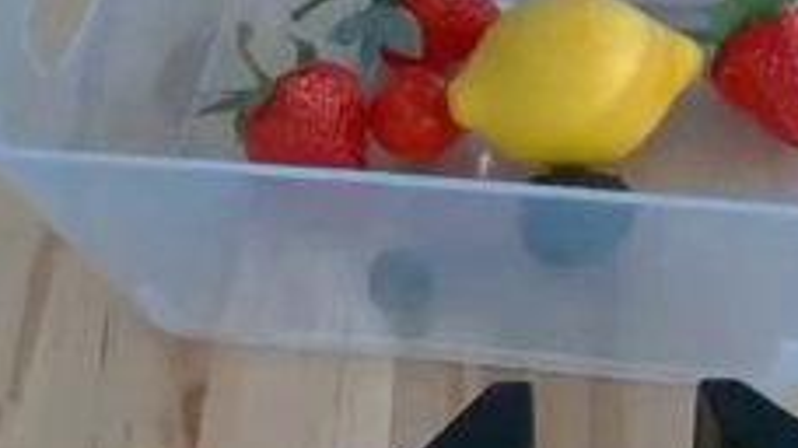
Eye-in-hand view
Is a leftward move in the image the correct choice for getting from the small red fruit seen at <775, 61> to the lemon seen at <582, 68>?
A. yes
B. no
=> A. yes
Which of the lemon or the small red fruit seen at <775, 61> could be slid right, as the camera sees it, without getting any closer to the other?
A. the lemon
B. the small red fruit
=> B. the small red fruit
